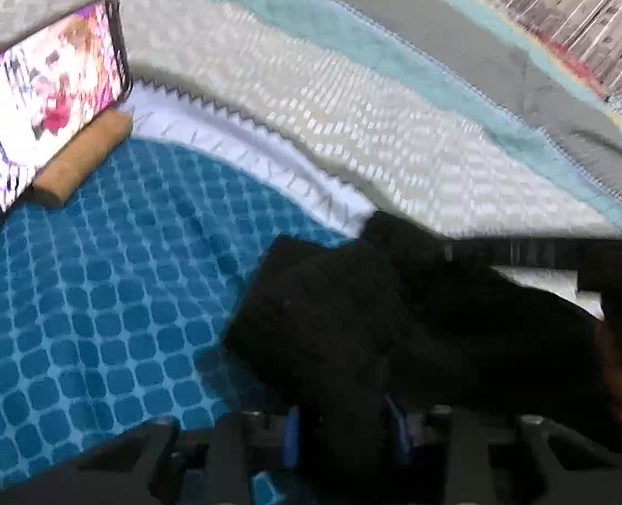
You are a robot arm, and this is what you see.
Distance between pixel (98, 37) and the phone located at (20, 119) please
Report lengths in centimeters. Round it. approximately 7cm
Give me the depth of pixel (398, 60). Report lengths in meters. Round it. approximately 0.49m
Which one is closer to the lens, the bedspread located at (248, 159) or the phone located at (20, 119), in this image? the phone
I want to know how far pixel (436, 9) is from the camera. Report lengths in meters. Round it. approximately 0.57m
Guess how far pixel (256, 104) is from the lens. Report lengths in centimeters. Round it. approximately 28cm
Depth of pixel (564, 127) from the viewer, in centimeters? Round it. approximately 56cm
